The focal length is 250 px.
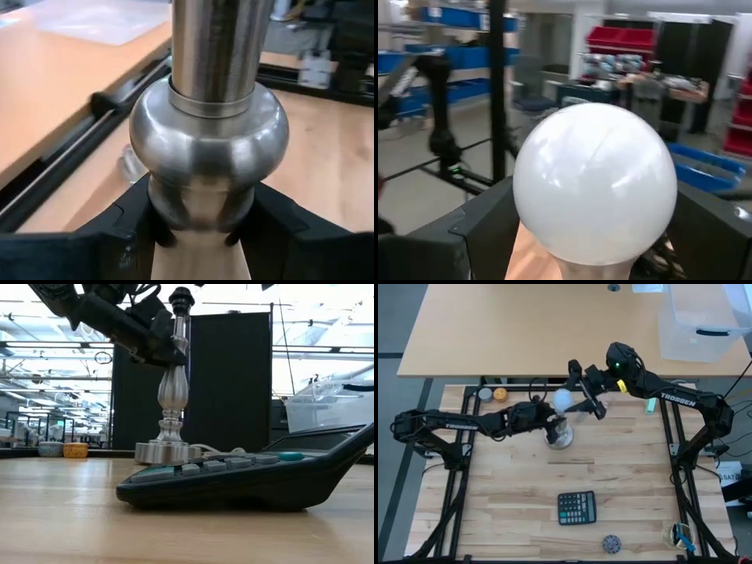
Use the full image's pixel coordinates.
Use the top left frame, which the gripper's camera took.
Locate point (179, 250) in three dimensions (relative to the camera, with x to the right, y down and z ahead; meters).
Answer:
(-0.003, 0.037, 0.083)

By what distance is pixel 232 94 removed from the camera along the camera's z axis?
6.1cm

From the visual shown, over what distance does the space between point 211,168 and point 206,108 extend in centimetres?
1.5

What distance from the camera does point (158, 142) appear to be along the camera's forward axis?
65 millimetres

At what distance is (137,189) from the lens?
0.279 feet

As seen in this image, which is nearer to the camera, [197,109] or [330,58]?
[197,109]

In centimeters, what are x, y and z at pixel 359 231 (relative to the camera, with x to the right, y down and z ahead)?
(19.7, 10.5, 29.4)

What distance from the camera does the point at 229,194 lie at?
0.220 ft

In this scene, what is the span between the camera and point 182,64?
6.0 cm

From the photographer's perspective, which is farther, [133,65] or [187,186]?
[133,65]

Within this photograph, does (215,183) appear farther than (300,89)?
No

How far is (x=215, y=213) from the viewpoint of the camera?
73mm

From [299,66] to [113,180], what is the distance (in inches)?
18.58

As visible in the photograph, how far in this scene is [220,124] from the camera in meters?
0.06

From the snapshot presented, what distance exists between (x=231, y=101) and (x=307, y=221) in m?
0.04

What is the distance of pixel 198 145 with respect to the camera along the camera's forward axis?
2.45 inches
